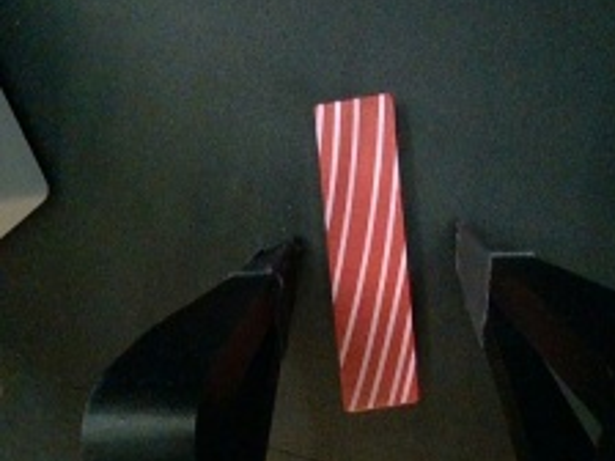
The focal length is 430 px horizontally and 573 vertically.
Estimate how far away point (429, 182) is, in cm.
15.7
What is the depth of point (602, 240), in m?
0.15
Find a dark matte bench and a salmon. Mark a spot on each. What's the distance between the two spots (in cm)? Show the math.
Dark matte bench: pixel (166, 17), depth ≈ 16.1 cm
Salmon: pixel (366, 251), depth ≈ 14.4 cm
Offset in the image plane ≈ 9.8 cm
Depth offset = 16.1 - 14.4 = 1.7 cm
Total distance = √(offset in the image plane² + depth offset²) = √(9.8² + 1.7²) = 9.9 cm
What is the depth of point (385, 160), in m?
0.14
